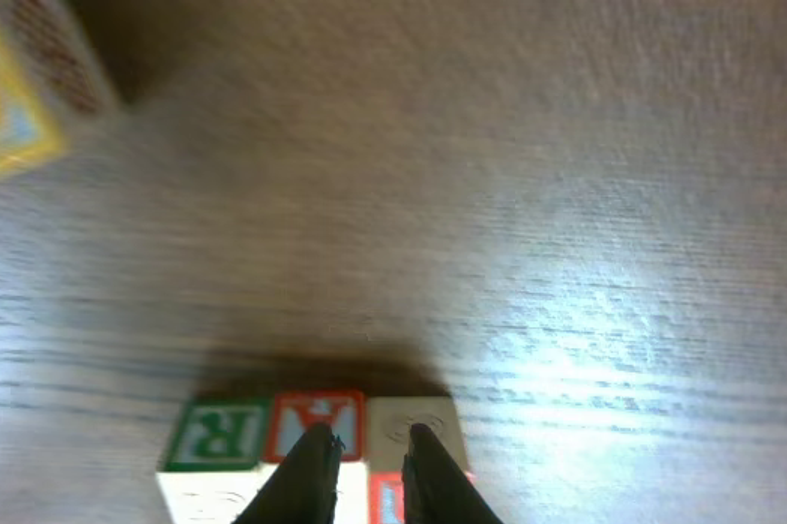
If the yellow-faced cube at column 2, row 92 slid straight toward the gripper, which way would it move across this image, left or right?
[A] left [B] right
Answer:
[B] right
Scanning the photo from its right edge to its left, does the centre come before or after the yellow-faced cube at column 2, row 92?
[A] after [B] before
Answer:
[B] before
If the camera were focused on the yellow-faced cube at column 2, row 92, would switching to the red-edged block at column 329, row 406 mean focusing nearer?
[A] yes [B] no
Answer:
[B] no
